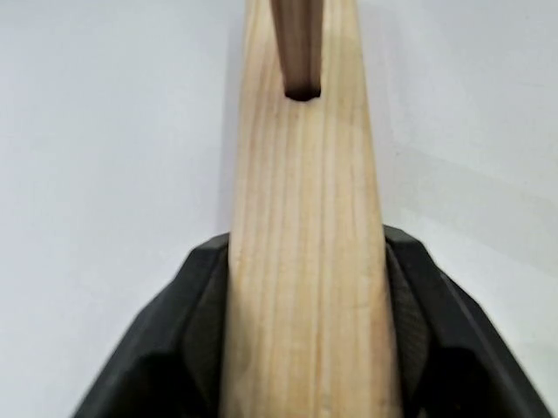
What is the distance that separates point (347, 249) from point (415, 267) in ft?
0.056

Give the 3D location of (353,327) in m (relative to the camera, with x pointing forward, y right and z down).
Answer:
(0.066, 0.016, 0.026)

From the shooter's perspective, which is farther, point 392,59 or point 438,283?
point 392,59

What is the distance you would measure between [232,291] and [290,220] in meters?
0.025

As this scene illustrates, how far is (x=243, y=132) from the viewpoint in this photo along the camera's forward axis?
0.086 meters

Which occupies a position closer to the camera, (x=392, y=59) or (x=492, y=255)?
(x=492, y=255)

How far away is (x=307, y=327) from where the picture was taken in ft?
0.219

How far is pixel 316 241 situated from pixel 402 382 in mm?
40

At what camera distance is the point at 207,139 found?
12.1 cm

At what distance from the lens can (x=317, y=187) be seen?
0.258 feet

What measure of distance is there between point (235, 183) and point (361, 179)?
0.038 meters

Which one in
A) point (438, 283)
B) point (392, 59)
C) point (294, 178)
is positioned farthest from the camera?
point (392, 59)

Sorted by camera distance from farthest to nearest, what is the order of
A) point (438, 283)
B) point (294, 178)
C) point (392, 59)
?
point (392, 59) → point (294, 178) → point (438, 283)

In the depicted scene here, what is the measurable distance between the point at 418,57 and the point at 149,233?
0.152m

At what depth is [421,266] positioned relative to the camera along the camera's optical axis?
0.065 m

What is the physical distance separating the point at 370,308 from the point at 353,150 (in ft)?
0.153

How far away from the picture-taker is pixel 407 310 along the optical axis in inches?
2.36

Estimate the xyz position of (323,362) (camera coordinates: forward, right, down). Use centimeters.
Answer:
(6.4, 0.8, 3.4)

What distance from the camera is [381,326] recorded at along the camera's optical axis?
2.61 inches

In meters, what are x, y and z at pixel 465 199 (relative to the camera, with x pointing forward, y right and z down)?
(0.103, 0.068, -0.009)

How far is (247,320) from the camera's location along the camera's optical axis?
0.068m

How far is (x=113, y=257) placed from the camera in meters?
0.106

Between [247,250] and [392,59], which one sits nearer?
[247,250]
